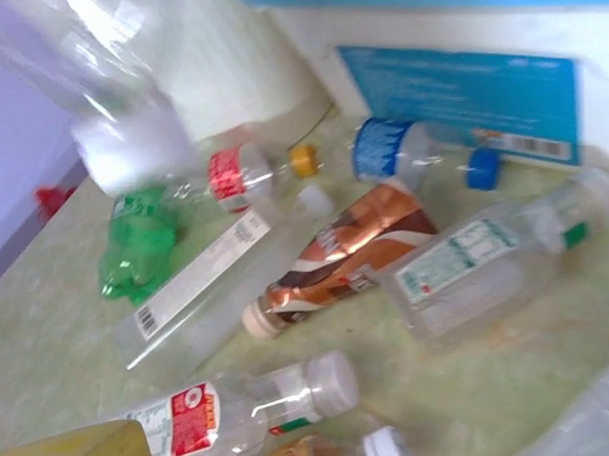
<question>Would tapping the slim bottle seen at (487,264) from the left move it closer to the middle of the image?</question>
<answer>no</answer>
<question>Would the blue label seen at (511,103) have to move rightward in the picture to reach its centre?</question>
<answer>no</answer>
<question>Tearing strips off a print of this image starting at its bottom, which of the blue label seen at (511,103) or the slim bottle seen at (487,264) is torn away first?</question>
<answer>the slim bottle</answer>
